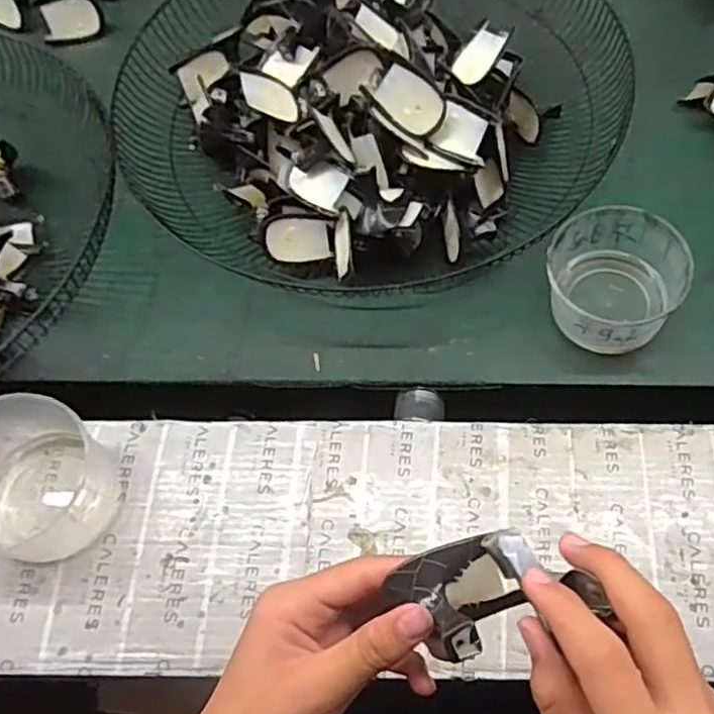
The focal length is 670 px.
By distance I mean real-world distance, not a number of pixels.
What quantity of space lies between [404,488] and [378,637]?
0.770ft

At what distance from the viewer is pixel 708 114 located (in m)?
0.666

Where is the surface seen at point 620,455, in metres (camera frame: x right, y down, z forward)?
(0.210, 0.079, 0.502)

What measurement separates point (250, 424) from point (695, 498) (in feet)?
1.187

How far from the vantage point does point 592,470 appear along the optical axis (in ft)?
1.644

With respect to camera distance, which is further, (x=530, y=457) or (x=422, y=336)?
(x=422, y=336)

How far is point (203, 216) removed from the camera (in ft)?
2.313

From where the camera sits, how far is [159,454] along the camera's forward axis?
576 millimetres

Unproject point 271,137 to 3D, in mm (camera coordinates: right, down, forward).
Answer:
(-72, -197, 677)

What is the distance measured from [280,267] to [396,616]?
0.415m

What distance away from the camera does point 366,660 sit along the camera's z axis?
11.30 inches

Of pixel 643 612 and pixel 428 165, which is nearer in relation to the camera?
pixel 643 612

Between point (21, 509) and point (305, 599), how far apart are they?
352 mm

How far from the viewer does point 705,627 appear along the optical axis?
428mm

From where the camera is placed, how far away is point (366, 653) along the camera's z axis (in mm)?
288

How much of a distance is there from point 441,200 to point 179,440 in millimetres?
307

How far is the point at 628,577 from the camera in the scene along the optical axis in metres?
0.238

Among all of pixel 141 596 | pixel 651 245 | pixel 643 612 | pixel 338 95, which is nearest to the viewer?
pixel 643 612

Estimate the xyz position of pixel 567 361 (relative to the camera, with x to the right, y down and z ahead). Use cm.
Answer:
(18.8, 0.4, 57.9)

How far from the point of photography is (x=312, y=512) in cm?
52.6

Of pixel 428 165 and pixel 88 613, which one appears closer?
pixel 88 613

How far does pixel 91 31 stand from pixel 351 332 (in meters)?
0.512

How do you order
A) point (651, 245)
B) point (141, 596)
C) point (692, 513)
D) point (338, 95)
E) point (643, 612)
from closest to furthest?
1. point (643, 612)
2. point (692, 513)
3. point (141, 596)
4. point (651, 245)
5. point (338, 95)
